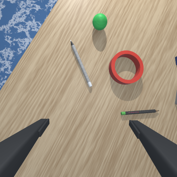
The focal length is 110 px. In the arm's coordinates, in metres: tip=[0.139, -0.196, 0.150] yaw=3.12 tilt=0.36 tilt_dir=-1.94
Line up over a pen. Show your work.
Pen: at (81, 64)
Spot straight below the gripper: (79, 108)
Gap right in the image ≈ 0.000 m
Gap up in the image ≈ 0.122 m
Image right, in the arm's axes = (cos(yaw), sin(yaw)) = (cos(3.12), sin(3.12)) = (-1.000, 0.022)
Image up, in the arm's axes = (-sin(yaw), cos(yaw)) = (-0.022, -1.000)
Move = gap right × image right + gap up × image up = 0.000 × (-1.000, 0.022) + 0.122 × (-0.022, -1.000) = (-0.003, -0.122) m
Target = tip + move = (0.139, -0.196) + (-0.003, -0.122) = (0.136, -0.318) m
Distance to move = √((-0.003)² + (-0.122)²) = 0.122 m
Lined up before moving (within 0.02 m)? 0.122 ≥ 0.02, so no
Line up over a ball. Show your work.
Ball: at (99, 21)
Spot straight below the gripper: (79, 108)
Gap right in the image ≈ 0.047 m
Gap up in the image ≈ 0.237 m
Image right, in the arm's axes = (cos(yaw), sin(yaw)) = (cos(3.12), sin(3.12)) = (-1.000, 0.022)
Image up, in the arm's axes = (-sin(yaw), cos(yaw)) = (-0.022, -1.000)
Move = gap right × image right + gap up × image up = 0.047 × (-1.000, 0.022) + 0.237 × (-0.022, -1.000) = (-0.052, -0.236) m
Target = tip + move = (0.139, -0.196) + (-0.052, -0.236) = (0.087, -0.432) m
Distance to move = √((-0.052)² + (-0.236)²) = 0.242 m
Lined up before moving (within 0.02 m)? 0.242 ≥ 0.02, so no
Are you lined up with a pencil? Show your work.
Pencil: at (139, 112)
Spot straight below the gripper: (79, 108)
Gap right in the image ≈ 0.170 m
Gap up in the image ≈ -0.008 m
Image right, in the arm's axes = (cos(yaw), sin(yaw)) = (cos(3.12), sin(3.12)) = (-1.000, 0.022)
Image up, in the arm's axes = (-sin(yaw), cos(yaw)) = (-0.022, -1.000)
Move = gap right × image right + gap up × image up = 0.170 × (-1.000, 0.022) + (-0.008) × (-0.022, -1.000) = (-0.170, 0.012) m
Target = tip + move = (0.139, -0.196) + (-0.170, 0.012) = (-0.031, -0.184) m
Distance to move = √((-0.170)² + 0.012²) = 0.170 m
Lined up (within 0.02 m)? 0.170 ≥ 0.02, so no
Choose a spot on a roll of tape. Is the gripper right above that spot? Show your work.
Roll of tape: at (136, 62)
Spot straight below the gripper: (79, 108)
Gap right in the image ≈ 0.164 m
Gap up in the image ≈ 0.139 m
Image right, in the arm's axes = (cos(yaw), sin(yaw)) = (cos(3.12), sin(3.12)) = (-1.000, 0.022)
Image up, in the arm's axes = (-sin(yaw), cos(yaw)) = (-0.022, -1.000)
Move = gap right × image right + gap up × image up = 0.164 × (-1.000, 0.022) + 0.139 × (-0.022, -1.000) = (-0.167, -0.135) m
Target = tip + move = (0.139, -0.196) + (-0.167, -0.135) = (-0.028, -0.331) m
Distance to move = √((-0.167)² + (-0.135)²) = 0.215 m
Lined up (within 0.02 m)? 0.215 ≥ 0.02, so no
